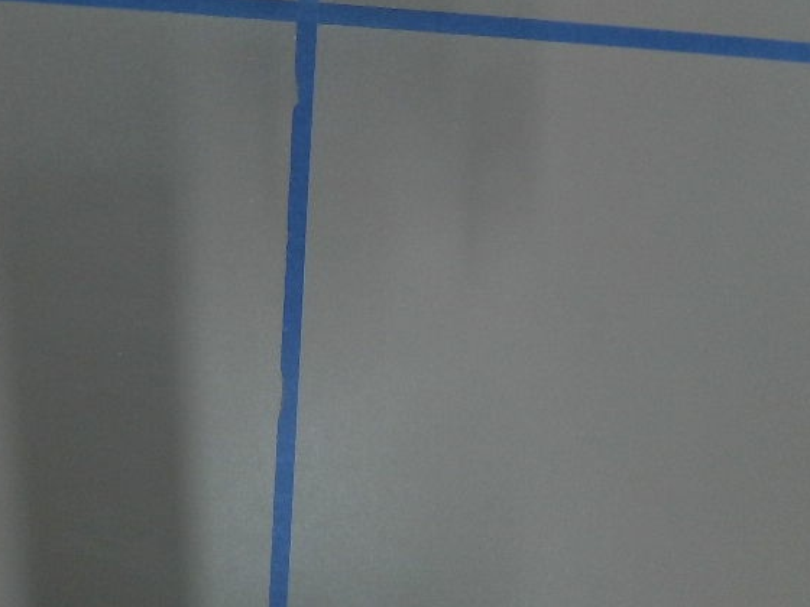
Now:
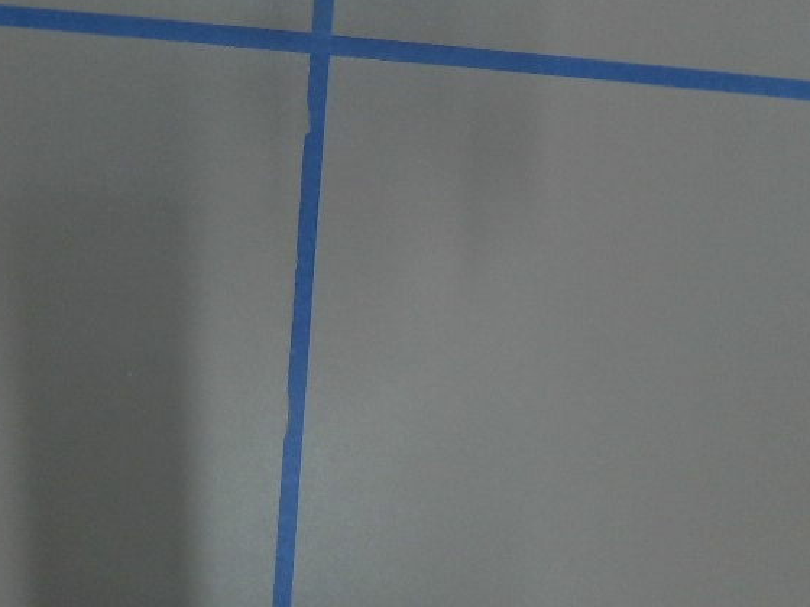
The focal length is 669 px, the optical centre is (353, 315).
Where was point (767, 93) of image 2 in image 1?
[769, 56]
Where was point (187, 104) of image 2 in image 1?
[172, 77]
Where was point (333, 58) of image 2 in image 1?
[321, 26]
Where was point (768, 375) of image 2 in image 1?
[769, 346]
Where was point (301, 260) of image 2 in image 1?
[292, 236]
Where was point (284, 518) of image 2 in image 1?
[280, 496]
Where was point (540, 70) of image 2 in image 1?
[535, 35]
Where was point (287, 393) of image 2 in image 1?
[280, 372]
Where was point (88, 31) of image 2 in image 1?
[69, 2]
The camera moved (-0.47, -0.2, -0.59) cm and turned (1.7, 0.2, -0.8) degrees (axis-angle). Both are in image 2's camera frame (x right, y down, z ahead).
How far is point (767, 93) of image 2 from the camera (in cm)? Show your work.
Match in image 1: (769, 56)
Lens distortion: small
With the camera's turn undone = (769, 56) rotated by (-1.7, -0.2, 0.8) degrees = (765, 85)
Shift in y = 85 - 93 = -8 px, too small to triangulate
Depth: about 35.6 cm
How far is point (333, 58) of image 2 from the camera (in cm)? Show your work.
Match in image 1: (321, 26)
Lens distortion: small
With the camera's turn undone = (321, 26) rotated by (-1.7, -0.2, 0.8) degrees = (323, 49)
Shift in x = 323 - 333 = -10 px
Pixels from centre = 323 - 353 = -30 px
Depth = (focal length * move right - pixels from centre * move ahead) / shift = (669 * (-0.47) - (-30) * (-0.59)) / (-10) = (-314.43 - 17.7) / (-10) = -332.13 / (-10) = 33.2 cm
